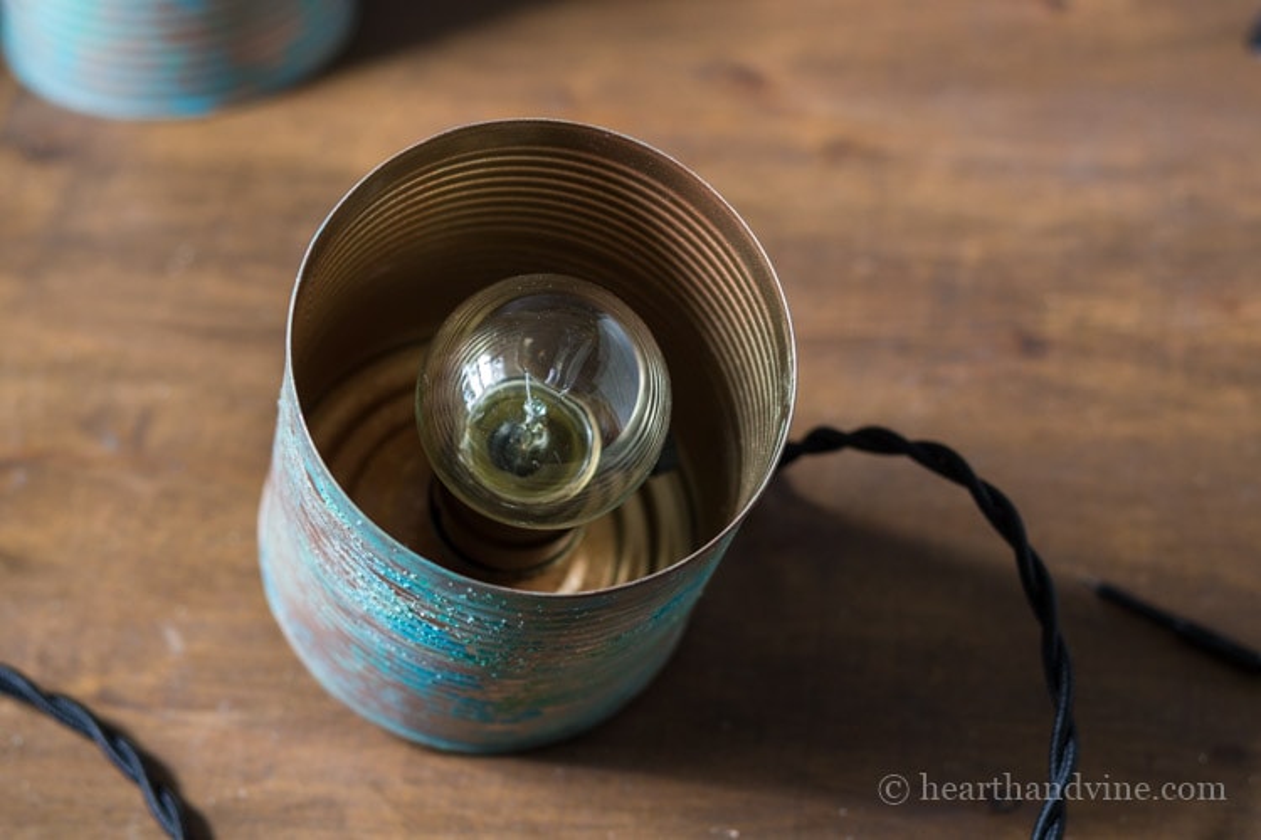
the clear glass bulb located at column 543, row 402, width 52 mm wide.
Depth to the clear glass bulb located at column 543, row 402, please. Estimated at 490 mm.
